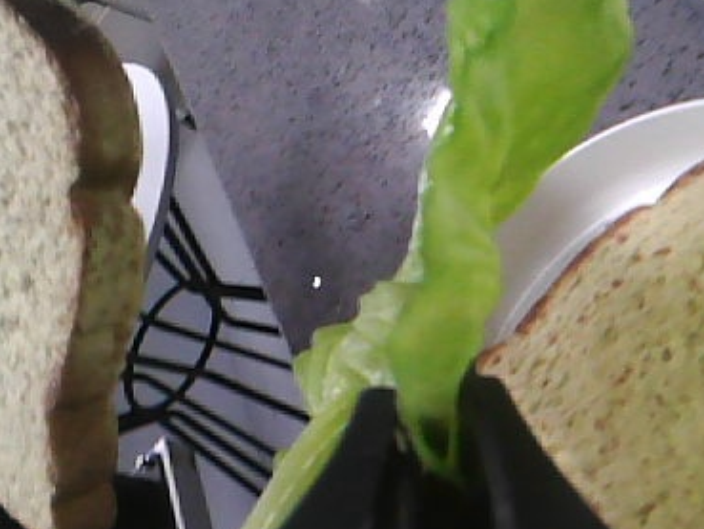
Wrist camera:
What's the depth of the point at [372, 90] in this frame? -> 0.414 meters
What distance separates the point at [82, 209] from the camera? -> 0.203 meters
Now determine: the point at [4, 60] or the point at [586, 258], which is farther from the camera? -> the point at [586, 258]
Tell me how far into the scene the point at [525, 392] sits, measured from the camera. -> 0.244 meters
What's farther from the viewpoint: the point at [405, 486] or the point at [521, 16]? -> the point at [521, 16]
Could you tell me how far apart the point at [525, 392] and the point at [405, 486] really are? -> 0.145 meters
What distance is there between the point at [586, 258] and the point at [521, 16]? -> 0.110 meters
